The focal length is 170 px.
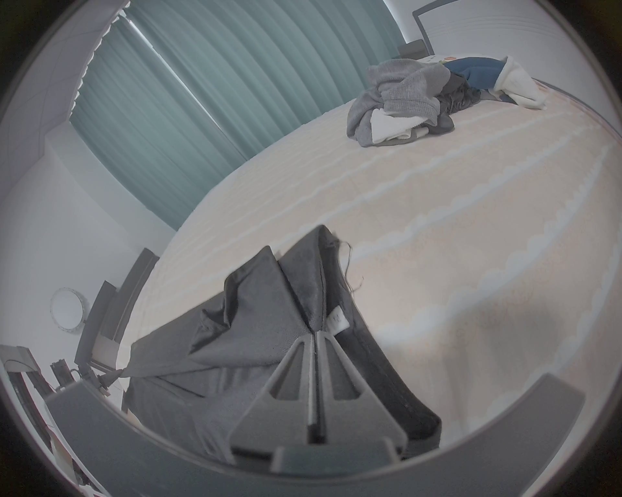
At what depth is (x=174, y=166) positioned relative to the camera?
4.574ft

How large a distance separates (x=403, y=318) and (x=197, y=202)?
2.246 metres

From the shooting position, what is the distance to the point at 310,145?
48.3 centimetres

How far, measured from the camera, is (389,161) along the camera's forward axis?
0.219m

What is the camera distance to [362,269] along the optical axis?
14.4 centimetres

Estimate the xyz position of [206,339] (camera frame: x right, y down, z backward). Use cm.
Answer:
(-11.5, 10.0, -15.4)

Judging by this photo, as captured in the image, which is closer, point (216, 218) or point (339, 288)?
point (339, 288)

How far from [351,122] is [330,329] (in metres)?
0.405

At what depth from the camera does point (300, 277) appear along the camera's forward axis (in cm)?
15.1

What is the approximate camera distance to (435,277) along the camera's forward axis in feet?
0.351

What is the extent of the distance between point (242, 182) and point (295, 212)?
0.551 metres

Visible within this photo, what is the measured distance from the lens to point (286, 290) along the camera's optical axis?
0.148 metres

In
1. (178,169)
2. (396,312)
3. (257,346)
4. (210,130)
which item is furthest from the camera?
(178,169)

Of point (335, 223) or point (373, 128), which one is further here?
point (373, 128)

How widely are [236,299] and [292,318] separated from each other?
0.284ft

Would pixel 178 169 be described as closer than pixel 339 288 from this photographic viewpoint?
No

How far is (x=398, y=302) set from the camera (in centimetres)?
11.2

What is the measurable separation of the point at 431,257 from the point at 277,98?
156.1 centimetres

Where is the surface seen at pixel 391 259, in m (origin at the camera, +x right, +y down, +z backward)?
(0.069, 0.009, -0.135)

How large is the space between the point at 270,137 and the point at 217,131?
0.499m

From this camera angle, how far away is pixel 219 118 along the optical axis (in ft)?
3.663

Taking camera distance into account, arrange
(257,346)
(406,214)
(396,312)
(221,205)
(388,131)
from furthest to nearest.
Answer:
(221,205) → (388,131) → (406,214) → (257,346) → (396,312)

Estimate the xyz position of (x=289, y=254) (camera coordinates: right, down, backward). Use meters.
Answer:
(-0.022, 0.006, -0.175)
